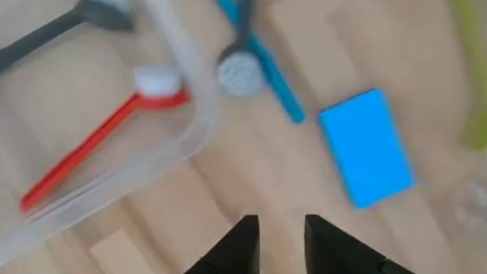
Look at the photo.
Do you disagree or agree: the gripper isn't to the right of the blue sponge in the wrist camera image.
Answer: agree
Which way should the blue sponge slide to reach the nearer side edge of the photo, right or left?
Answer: right
